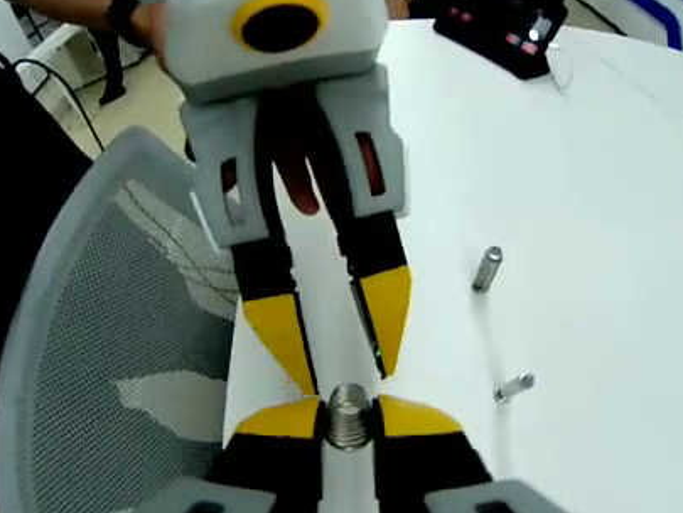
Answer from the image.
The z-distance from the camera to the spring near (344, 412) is 11 cm.
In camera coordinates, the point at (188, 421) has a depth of 30 cm.
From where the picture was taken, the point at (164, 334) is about 30 cm away.
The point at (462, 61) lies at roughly 48 cm from the camera.
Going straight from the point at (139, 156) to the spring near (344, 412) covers 28 cm.
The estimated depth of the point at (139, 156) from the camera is 27 cm.
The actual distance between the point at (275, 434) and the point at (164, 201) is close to 29 cm.
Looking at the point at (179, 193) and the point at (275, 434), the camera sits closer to the point at (275, 434).
